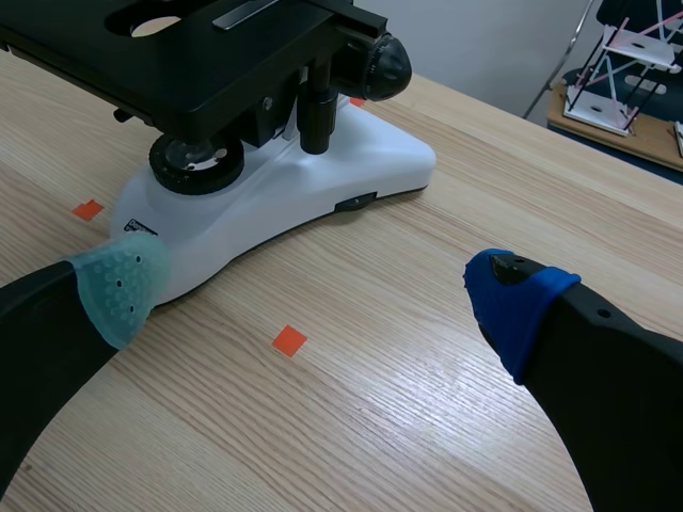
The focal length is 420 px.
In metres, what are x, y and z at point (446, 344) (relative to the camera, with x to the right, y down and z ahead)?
(0.076, 0.070, 0.324)

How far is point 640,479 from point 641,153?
118.5 centimetres

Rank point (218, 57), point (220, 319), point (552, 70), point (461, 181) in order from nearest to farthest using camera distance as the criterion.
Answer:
point (218, 57)
point (220, 319)
point (461, 181)
point (552, 70)

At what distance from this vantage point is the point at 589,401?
79 millimetres

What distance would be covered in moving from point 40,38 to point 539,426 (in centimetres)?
36.5

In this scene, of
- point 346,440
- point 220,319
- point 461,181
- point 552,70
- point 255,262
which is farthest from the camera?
point 552,70

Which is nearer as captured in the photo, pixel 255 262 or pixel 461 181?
pixel 255 262

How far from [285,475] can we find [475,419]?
0.442 feet

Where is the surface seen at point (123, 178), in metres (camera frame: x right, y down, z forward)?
(-0.209, -0.070, 0.385)

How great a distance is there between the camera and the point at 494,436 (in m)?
0.287

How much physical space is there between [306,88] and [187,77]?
0.105m

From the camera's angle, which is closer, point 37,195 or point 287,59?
point 287,59

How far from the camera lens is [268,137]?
29.0 cm

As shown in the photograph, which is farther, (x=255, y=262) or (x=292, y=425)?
(x=255, y=262)

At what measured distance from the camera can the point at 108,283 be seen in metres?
0.094

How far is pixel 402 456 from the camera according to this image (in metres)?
0.273

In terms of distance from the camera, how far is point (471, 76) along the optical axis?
141.1 cm

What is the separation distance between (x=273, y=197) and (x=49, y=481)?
0.226 metres

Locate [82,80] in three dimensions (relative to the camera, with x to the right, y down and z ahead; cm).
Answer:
(-11.6, -7.6, 18.0)

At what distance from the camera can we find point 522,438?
28.8cm

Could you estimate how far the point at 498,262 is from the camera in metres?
0.103

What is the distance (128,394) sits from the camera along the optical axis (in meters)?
0.277

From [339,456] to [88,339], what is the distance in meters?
0.216
